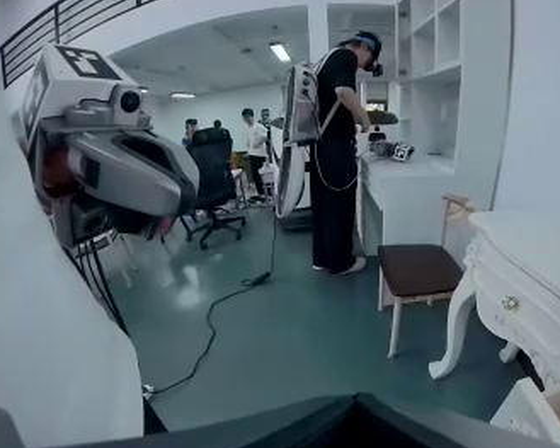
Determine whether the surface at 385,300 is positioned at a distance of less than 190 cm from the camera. Yes.
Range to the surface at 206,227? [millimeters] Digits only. 2829
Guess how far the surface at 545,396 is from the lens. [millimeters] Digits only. 144
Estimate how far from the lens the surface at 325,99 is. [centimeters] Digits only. 133.3
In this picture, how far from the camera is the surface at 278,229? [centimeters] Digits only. 270.4
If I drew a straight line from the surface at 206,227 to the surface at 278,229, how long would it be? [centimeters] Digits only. 76.7
